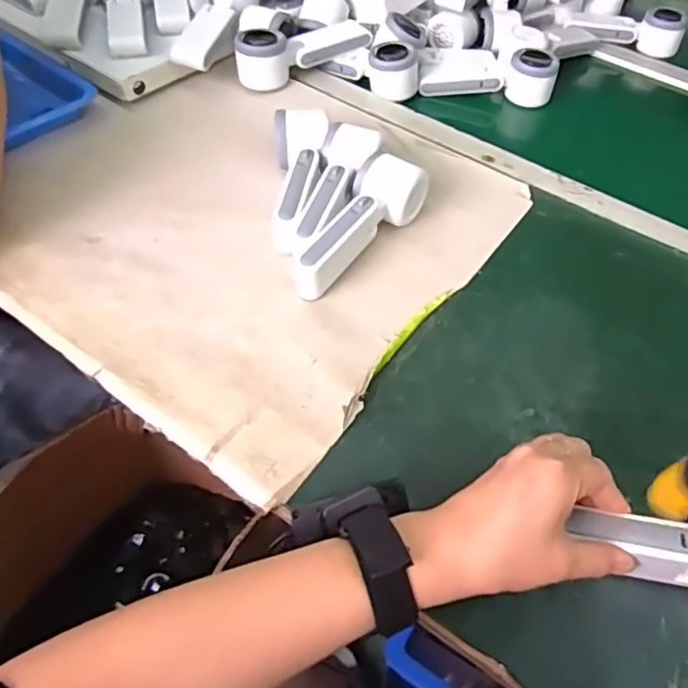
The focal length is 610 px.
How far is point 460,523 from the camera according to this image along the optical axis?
1.077 ft

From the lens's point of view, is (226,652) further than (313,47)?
No

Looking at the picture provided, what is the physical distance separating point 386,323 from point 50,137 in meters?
0.411

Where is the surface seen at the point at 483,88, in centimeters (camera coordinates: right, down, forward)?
(17.3, -31.6, 70.2)

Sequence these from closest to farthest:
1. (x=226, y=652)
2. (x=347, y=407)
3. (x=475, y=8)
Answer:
(x=226, y=652) < (x=347, y=407) < (x=475, y=8)

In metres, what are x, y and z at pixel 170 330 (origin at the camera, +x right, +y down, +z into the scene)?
(-0.135, -0.014, 0.497)

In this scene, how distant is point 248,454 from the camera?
1.411ft

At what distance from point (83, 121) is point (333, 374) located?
0.419 meters

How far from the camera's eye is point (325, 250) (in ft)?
1.617

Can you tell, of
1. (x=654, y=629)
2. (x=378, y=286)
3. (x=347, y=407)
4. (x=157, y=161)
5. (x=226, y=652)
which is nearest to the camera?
(x=226, y=652)

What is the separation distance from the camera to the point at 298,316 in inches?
19.69

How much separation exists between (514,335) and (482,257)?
3.55 inches

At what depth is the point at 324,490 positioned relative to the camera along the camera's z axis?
419 millimetres

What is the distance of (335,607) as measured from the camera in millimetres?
313

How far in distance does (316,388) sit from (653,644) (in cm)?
26.6

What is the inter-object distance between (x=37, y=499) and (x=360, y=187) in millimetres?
582

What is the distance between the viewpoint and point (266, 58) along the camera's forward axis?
674 millimetres

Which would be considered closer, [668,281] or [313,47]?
[668,281]

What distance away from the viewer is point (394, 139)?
64.4cm

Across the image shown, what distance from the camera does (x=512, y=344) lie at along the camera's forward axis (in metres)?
0.489

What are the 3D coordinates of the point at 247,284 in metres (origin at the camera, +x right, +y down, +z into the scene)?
(-0.080, -0.054, 0.525)

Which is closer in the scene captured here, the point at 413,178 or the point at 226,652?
the point at 226,652

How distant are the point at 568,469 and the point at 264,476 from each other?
19.7 cm
